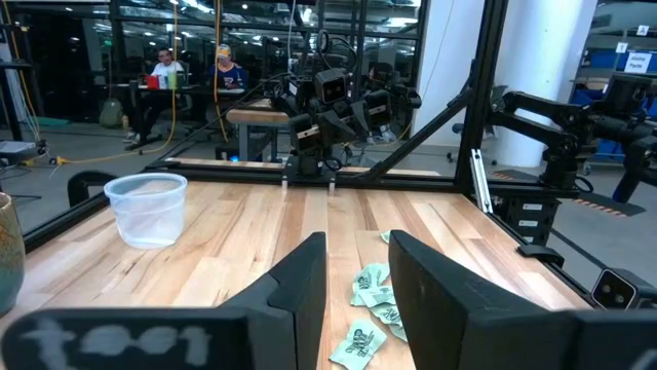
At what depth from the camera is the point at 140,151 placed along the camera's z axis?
12.177 feet

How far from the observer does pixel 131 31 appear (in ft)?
12.418

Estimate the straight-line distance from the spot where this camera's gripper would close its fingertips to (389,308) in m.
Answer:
0.295

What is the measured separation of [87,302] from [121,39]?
446.3 cm

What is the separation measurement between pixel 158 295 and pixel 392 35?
4114 millimetres

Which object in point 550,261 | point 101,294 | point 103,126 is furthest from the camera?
point 103,126

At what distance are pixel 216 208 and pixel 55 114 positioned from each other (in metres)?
4.722

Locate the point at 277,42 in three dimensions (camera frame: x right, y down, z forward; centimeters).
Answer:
(-58.5, -160.0, 365.0)

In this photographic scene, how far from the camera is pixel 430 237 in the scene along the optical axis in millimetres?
564

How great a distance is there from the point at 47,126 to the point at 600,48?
23.011ft

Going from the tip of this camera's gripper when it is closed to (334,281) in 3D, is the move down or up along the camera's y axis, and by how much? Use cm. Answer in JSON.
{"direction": "down", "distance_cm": 10.1}

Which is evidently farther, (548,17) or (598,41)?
(598,41)

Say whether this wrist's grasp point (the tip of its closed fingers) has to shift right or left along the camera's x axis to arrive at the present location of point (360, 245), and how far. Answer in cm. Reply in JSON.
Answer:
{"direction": "right", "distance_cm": 3.7}

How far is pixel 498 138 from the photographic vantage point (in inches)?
145.49

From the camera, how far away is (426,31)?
12.274ft

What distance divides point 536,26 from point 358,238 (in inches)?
154.73

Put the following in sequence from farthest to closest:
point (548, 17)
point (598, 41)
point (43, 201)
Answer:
point (598, 41) → point (548, 17) → point (43, 201)

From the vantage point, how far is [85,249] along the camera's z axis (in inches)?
17.95

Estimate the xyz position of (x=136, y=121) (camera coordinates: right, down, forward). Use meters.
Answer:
(-2.233, -0.758, 3.783)

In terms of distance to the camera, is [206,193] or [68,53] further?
[68,53]

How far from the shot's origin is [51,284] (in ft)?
1.250

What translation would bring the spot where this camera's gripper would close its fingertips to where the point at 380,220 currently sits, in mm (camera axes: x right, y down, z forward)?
(82, 41, 507)

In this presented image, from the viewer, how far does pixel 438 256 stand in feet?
0.277

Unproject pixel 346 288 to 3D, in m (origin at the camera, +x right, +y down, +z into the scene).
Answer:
(0.020, 0.125, 0.416)

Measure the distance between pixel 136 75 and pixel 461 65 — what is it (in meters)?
3.798

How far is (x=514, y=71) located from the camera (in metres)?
3.619

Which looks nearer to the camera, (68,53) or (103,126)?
(68,53)
